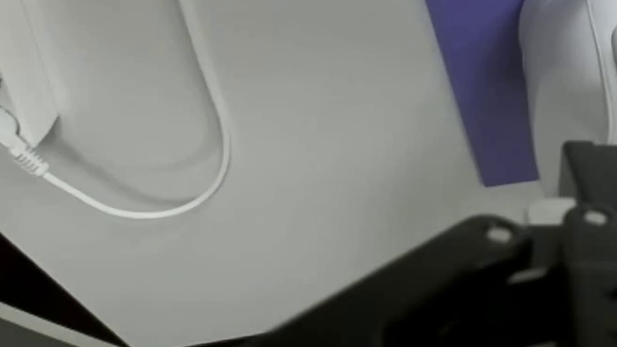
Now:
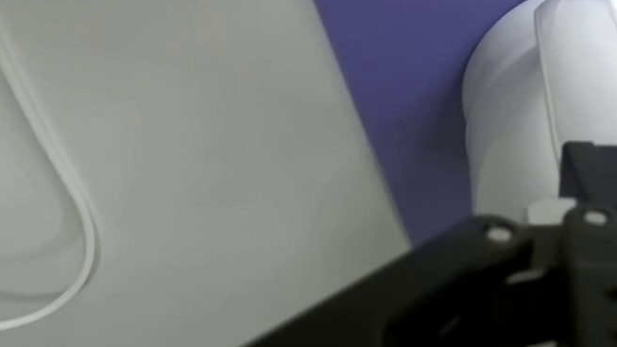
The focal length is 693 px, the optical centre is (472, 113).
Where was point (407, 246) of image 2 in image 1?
[471, 159]
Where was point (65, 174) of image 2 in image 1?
[214, 94]
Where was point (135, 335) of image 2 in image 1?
[249, 238]
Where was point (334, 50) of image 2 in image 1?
out of view
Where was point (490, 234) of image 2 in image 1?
on the gripper
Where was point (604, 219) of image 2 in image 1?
on the gripper
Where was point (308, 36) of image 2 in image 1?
out of view
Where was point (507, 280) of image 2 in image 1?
on the gripper
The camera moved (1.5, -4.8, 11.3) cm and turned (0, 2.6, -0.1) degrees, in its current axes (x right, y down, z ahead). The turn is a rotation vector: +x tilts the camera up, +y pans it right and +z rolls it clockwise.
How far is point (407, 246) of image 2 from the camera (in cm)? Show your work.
Same point in image 1: (471, 159)
Lens distortion: small
Corrected for the turn = (471, 159) rotated by (0, -2.6, 0.1) degrees = (439, 159)
Shift in y = 159 - 246 = -87 px
Pixels from centre = 159 - 113 = 46 px
Depth = (focal length * move down - pixels from centre * move ahead) / shift = (693 * (-4.8) - 46 * 11.3) / (-87) = (-3326.4 - 519.8) / (-87) = -3846.2 / (-87) = 44.2 cm
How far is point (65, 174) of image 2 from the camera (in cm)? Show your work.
Same point in image 1: (214, 94)
Lens distortion: small
Corrected for the turn = (214, 94) rotated by (0, -2.6, 0.1) degrees = (178, 93)
Shift in x = 178 - 65 = 113 px
Pixels from centre = 178 - 472 = -294 px
Depth = (focal length * move right - pixels from centre * move ahead) / shift = (693 * 1.5 - (-294) * 11.3) / 113 = (1039.5 - (-3322.2)) / 113 = 4361.7 / 113 = 38.6 cm
